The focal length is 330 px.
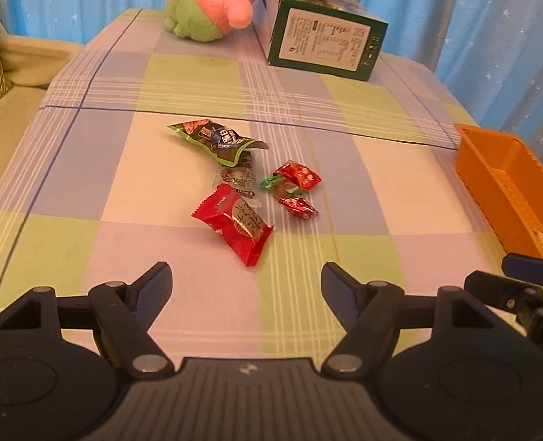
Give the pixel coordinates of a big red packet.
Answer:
(234,225)

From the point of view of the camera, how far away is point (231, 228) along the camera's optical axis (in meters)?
0.274

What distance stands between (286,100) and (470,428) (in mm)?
474

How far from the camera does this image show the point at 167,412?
49 mm

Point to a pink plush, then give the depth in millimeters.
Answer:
[220, 3], 478 millimeters

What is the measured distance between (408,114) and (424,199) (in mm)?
220

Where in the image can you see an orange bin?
(518, 195)

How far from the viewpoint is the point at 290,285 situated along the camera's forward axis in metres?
0.285

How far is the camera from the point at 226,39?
57.0 centimetres

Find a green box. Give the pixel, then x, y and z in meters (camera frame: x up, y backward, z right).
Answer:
[326,39], at (0.307, -0.507, 0.099)

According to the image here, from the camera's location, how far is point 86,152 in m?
0.321

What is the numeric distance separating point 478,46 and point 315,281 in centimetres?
93.3

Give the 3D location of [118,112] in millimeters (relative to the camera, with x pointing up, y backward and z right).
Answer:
(133, -370, -191)

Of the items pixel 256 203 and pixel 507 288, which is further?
pixel 256 203

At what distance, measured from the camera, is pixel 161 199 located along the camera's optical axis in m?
0.308

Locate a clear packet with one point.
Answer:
[236, 178]

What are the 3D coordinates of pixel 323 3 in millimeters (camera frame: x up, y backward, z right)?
(359, -469, 94)

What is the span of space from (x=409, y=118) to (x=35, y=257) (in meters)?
0.577

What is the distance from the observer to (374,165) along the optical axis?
421 mm

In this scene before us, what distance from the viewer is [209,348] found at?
0.234m

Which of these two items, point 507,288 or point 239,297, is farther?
point 239,297

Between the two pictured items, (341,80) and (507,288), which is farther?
(341,80)
